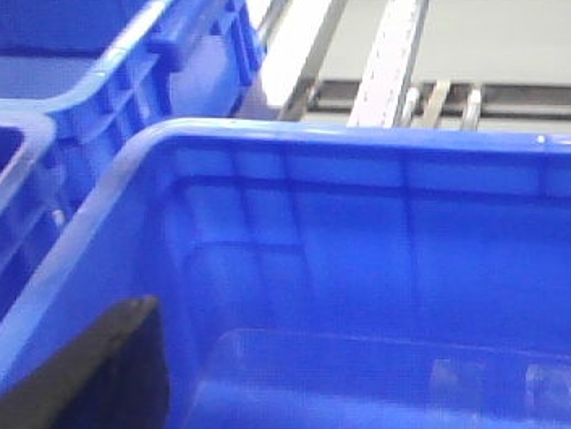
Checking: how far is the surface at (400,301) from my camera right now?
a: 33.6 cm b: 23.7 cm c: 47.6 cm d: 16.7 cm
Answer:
c
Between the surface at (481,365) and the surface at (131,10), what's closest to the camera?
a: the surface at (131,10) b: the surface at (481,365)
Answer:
b
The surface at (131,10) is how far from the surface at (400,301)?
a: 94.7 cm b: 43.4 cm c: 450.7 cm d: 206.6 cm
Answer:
b
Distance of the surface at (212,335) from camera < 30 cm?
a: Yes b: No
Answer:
b
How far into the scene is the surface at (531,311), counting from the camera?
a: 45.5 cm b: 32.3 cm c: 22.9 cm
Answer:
a
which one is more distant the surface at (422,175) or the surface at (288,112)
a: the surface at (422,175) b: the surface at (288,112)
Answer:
b
